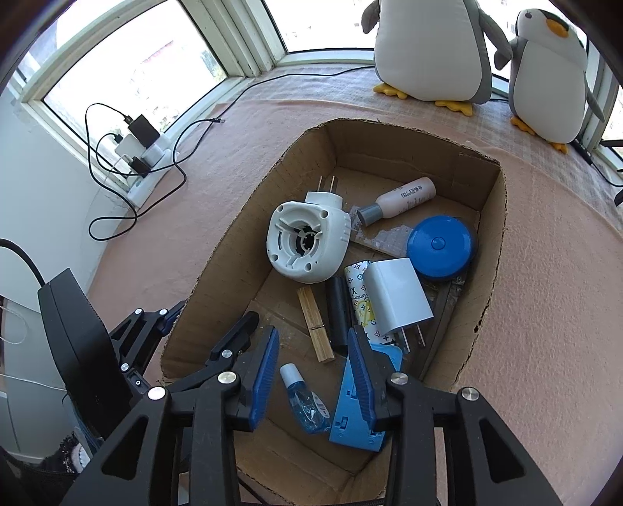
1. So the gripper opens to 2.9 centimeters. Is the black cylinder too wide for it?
Nope.
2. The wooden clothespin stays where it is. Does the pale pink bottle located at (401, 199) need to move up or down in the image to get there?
down
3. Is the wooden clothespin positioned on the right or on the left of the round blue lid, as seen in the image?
left
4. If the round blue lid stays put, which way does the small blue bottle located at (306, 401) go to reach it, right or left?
right
